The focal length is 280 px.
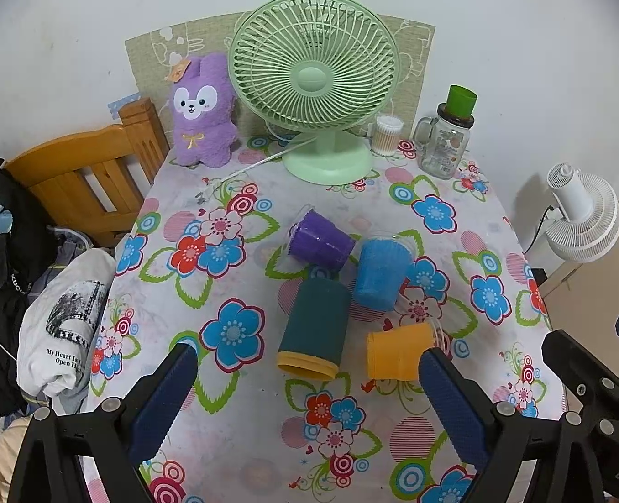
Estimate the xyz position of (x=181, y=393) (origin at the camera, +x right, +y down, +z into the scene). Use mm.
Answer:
(-49, 54, 90)

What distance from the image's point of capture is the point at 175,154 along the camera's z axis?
0.515 metres

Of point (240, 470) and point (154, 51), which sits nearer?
point (240, 470)

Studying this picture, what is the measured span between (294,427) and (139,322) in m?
0.257

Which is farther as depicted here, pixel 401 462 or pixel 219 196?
pixel 219 196

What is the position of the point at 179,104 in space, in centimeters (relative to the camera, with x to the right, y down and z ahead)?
(-24.3, -28.1, 43.7)

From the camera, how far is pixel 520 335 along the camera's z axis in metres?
0.327

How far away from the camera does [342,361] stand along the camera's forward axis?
0.319 meters

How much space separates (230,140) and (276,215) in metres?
0.194

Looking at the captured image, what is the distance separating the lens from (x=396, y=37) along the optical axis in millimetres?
405

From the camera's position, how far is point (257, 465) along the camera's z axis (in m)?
0.243

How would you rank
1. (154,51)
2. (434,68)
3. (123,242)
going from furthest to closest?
1. (123,242)
2. (434,68)
3. (154,51)

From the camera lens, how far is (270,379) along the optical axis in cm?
30.5

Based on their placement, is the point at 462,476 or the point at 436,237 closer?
the point at 462,476

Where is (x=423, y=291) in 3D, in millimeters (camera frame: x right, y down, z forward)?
(162, 55, 373)

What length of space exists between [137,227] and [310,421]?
16.72 inches

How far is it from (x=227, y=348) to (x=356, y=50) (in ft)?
1.286

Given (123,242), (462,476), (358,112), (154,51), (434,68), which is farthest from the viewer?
(123,242)

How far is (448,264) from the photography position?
1.309 ft

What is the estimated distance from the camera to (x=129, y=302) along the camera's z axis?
0.356m

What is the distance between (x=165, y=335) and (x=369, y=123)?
0.563 m

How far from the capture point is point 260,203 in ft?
1.536

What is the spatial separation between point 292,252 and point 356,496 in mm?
317
